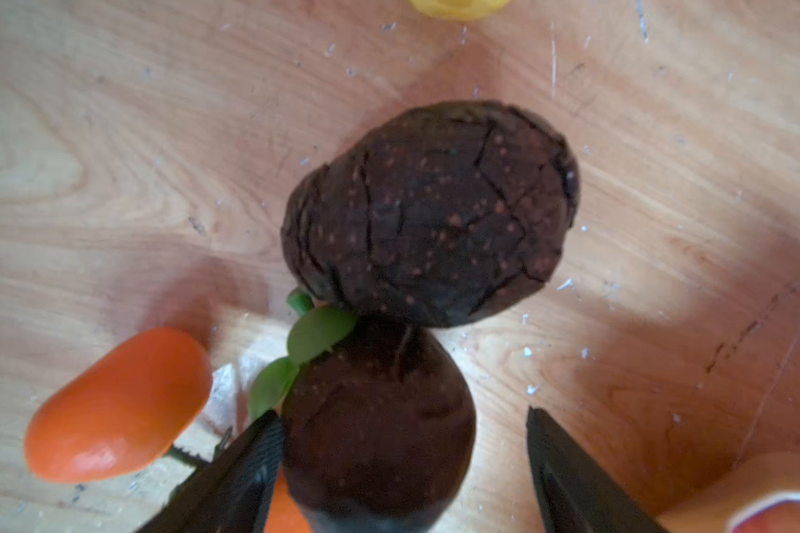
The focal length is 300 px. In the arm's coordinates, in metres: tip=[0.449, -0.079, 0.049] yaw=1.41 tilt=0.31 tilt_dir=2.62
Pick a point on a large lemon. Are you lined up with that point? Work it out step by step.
Large lemon: at (463, 9)
Going straight down, the gripper lands at: (399, 427)
Offset right in the picture ≈ 0.020 m
Offset up in the picture ≈ 0.116 m
Picture right, in the arm's axes = (cos(yaw), sin(yaw)) = (cos(1.41), sin(1.41)) = (0.160, 0.987)
Picture up, in the arm's axes = (-sin(yaw), cos(yaw)) = (-0.987, 0.160)
Move = offset right × picture right + offset up × picture up = 0.020 × (0.160, 0.987) + 0.116 × (-0.987, 0.160) = (-0.111, 0.038) m
New position = tip + move = (0.449, -0.079) + (-0.111, 0.038) = (0.338, -0.041) m
Distance to move = √((-0.111)² + 0.038²) = 0.117 m
Lined up (within 0.02 m)? 0.117 ≥ 0.02, so no
